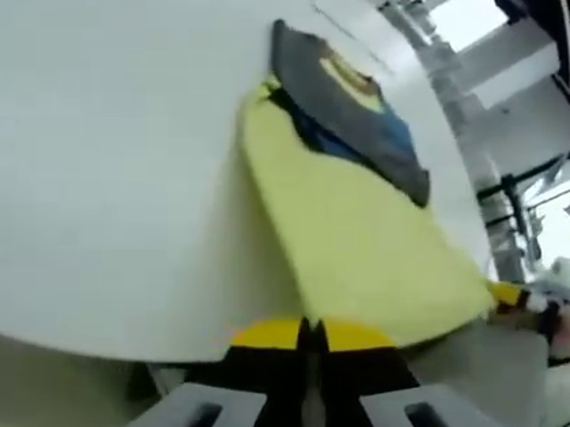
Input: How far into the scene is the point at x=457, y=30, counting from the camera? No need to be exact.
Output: 422 centimetres
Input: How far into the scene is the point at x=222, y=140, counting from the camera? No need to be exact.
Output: 21 centimetres
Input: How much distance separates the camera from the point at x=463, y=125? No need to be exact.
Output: 301 centimetres
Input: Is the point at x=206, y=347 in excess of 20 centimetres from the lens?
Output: No
